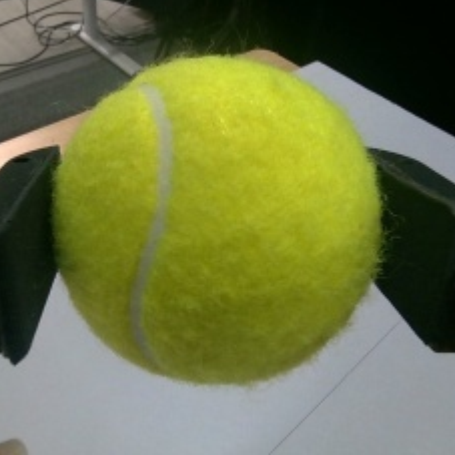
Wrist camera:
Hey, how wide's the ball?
6.8 cm

